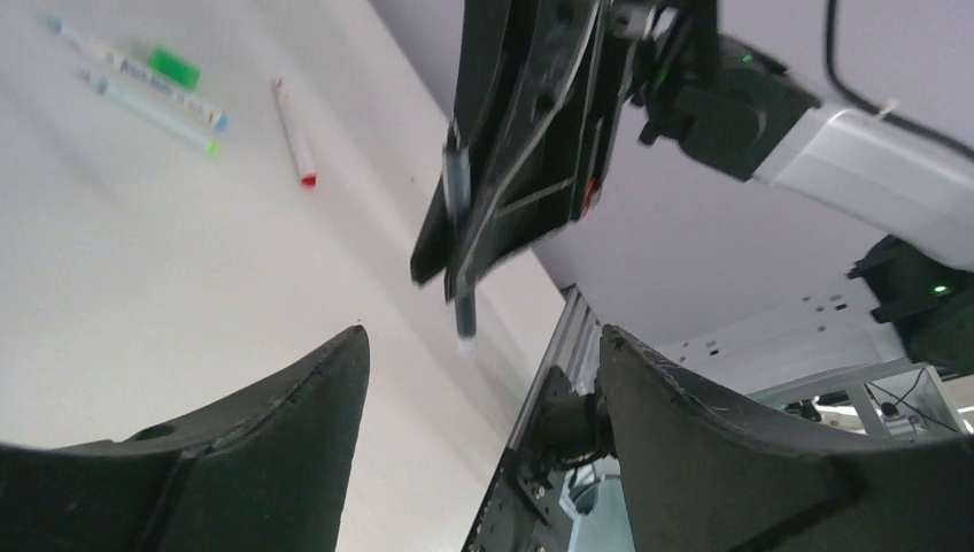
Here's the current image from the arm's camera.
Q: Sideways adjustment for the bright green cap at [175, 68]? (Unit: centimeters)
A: Left by 23.0 cm
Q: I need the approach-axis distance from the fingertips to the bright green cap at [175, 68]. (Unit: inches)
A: 10.6 in
